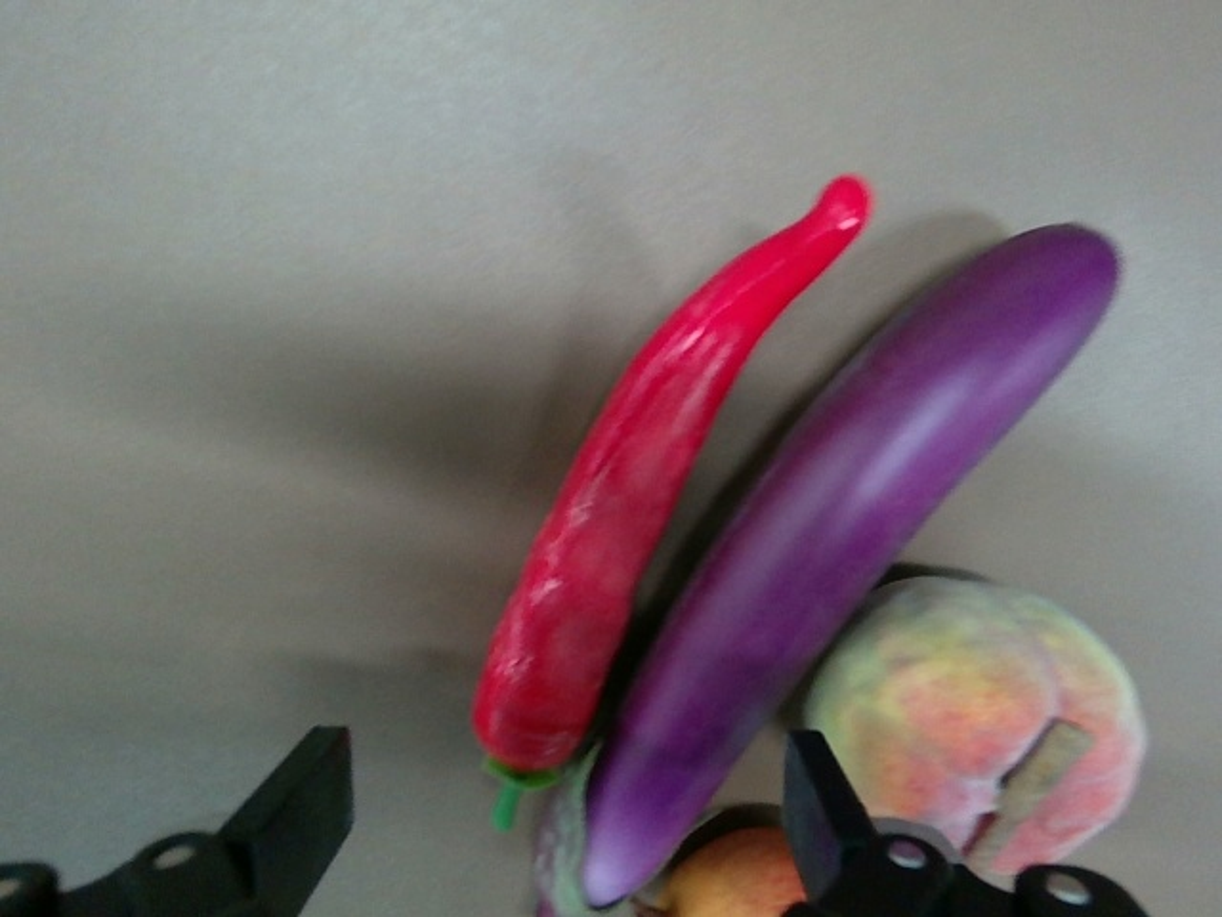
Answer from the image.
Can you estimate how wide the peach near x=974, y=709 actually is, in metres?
about 0.077 metres

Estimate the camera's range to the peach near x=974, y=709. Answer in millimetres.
about 163 millimetres

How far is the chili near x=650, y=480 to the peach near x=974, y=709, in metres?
about 0.088 metres

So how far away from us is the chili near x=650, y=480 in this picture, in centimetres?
about 17.2 centimetres

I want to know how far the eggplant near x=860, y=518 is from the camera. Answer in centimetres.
about 16.5 centimetres

